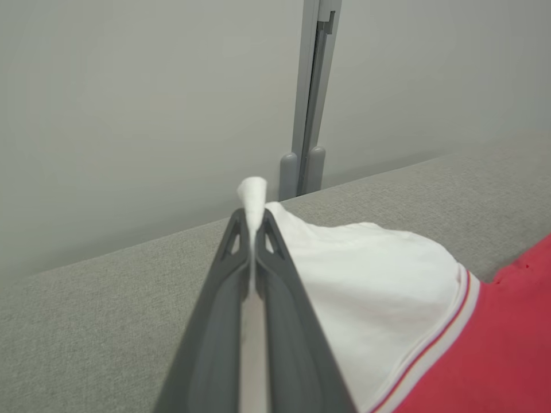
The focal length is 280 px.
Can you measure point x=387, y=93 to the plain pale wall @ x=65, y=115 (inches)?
A straight line from point x=387, y=93 to the plain pale wall @ x=65, y=115 would be 22.6 in long.

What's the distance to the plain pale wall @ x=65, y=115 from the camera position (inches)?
The camera sees the plain pale wall @ x=65, y=115 at a depth of 15.3 in.

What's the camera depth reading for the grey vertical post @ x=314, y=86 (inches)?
The grey vertical post @ x=314, y=86 sits 19.7 in from the camera.

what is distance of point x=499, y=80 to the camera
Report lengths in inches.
Point x=499, y=80 has a depth from the camera of 25.2 in.

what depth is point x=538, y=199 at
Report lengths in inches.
The distance from the camera to point x=538, y=199 is 13.7 in.

